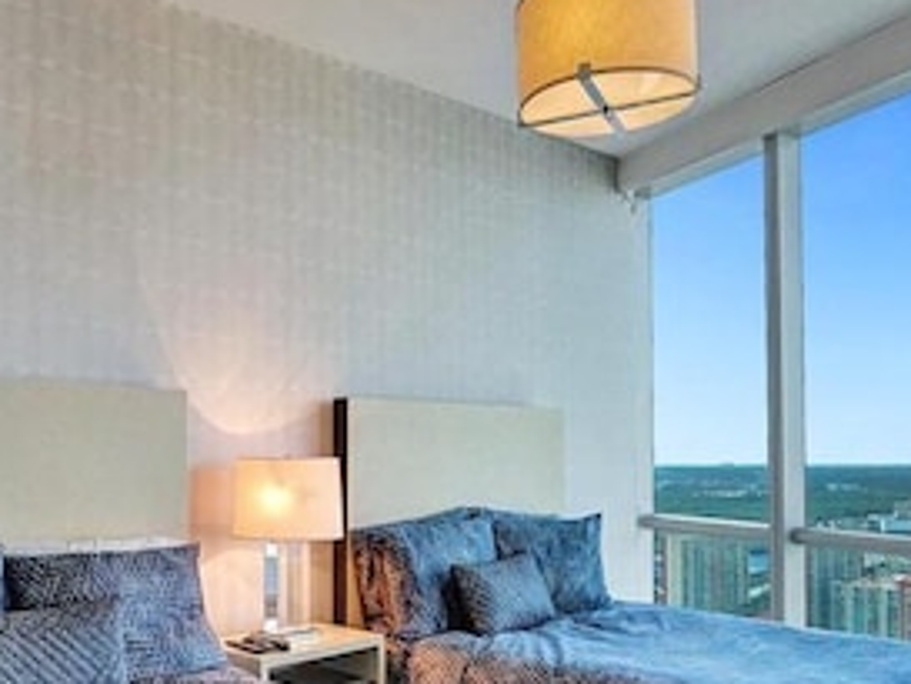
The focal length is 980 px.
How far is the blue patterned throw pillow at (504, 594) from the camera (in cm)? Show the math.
Opposite edges: (459, 608), (549, 587)
Real size ~ 33.9 cm
Size in pixels = sqrt((549 - 459)**2 + (608 - 587)**2) = 92 px
Distance = focal length * real size / size in pixels = 980 * 33.9 / 92 = 361.1 cm
